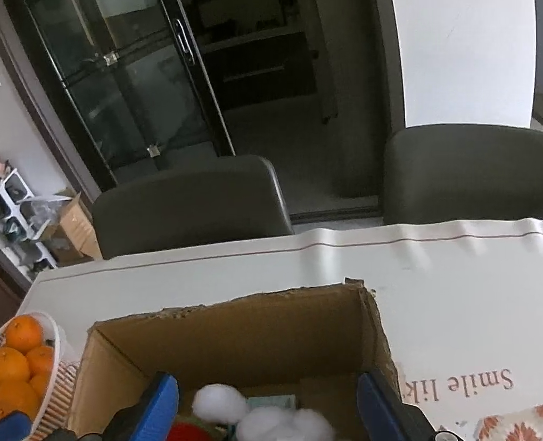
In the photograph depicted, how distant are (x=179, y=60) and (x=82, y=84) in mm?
496

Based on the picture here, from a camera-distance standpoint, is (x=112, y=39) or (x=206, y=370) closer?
(x=206, y=370)

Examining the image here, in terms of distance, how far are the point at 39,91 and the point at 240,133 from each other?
5.667 feet

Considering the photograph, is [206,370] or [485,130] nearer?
[206,370]

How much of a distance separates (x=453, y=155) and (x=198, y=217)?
42.9cm

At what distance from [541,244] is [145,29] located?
141.7 centimetres

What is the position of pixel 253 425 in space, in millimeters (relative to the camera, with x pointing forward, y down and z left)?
(206, 148, 13)

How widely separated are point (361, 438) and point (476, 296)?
228 millimetres

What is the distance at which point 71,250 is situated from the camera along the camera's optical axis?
152.1 centimetres

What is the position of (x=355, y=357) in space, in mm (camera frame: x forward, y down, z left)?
(282, 125, -81)

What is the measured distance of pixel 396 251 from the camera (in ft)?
1.424

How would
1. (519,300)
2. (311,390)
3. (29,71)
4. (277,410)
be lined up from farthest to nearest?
1. (29,71)
2. (519,300)
3. (311,390)
4. (277,410)

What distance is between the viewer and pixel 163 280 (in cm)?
49.9

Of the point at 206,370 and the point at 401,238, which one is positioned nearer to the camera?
the point at 206,370

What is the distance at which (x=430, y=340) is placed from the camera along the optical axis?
12.56 inches

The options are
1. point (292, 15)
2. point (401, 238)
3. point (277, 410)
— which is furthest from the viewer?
point (292, 15)

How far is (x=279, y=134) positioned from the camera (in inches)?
99.89

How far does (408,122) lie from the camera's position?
1172mm

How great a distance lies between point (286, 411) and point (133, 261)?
17.45 inches

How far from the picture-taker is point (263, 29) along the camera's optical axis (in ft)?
8.912

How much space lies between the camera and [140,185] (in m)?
0.537

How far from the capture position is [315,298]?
22.9cm

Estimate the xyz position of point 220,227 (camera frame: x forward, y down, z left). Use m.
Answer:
(0.533, 0.011, 0.083)
